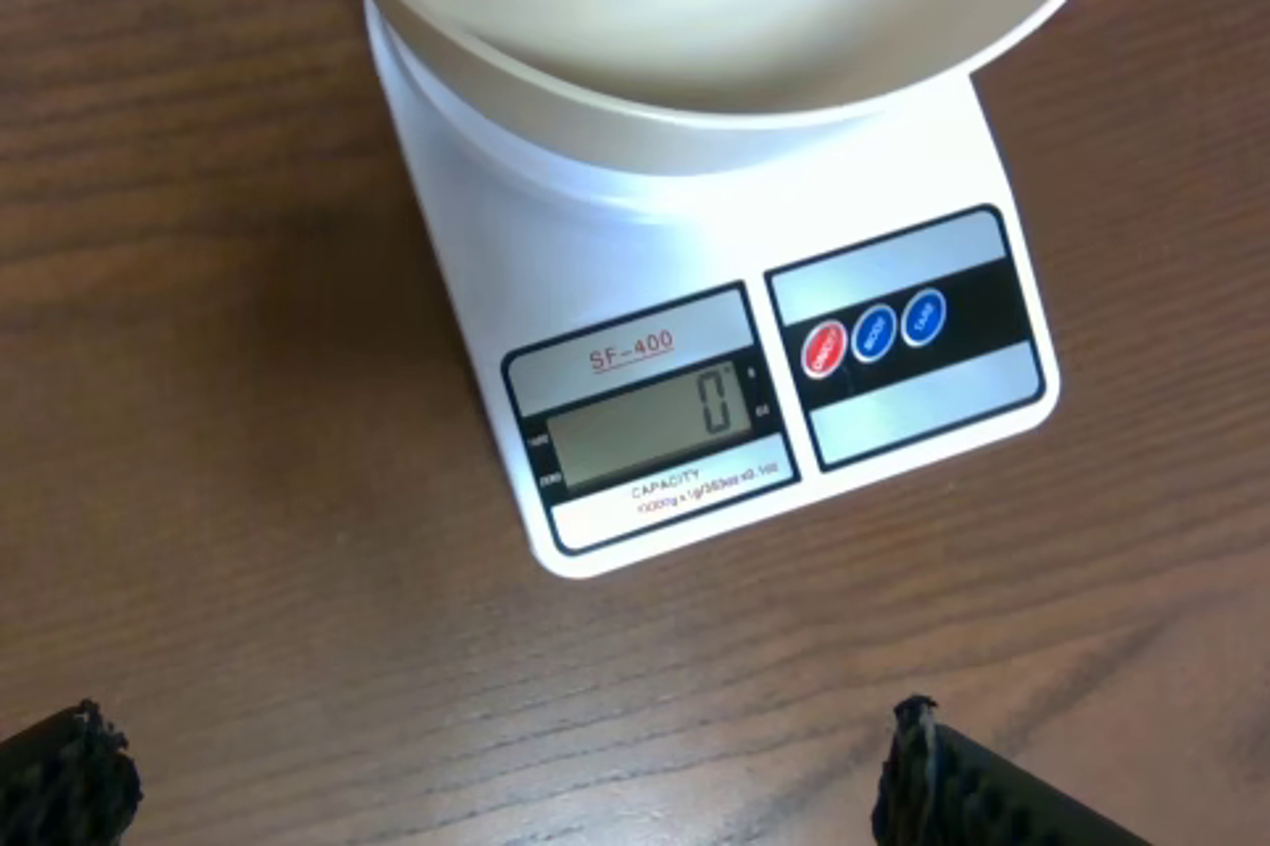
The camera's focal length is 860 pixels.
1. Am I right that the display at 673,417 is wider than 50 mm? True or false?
false
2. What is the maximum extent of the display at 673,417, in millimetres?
51
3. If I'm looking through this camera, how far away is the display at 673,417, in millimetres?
223
